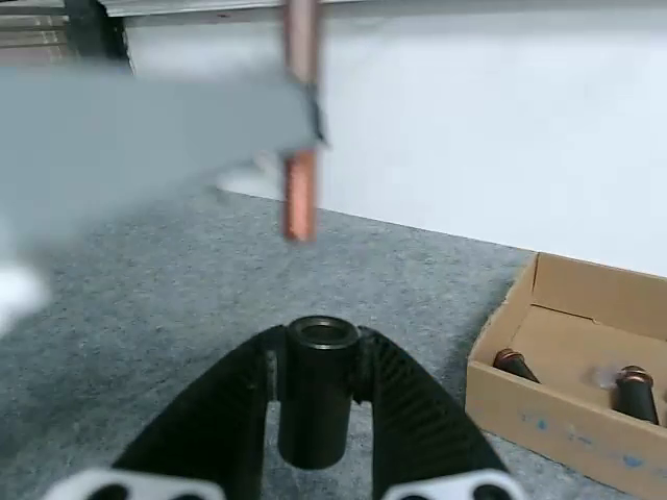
[INFO] the black sleeve at (315, 411) depth (from camera): 11.4 centimeters.
[INFO] the spot at (184, 222) observed depth: 60.6 centimeters.
[INFO] the spot at (569, 410) camera distance: 24.6 centimeters.
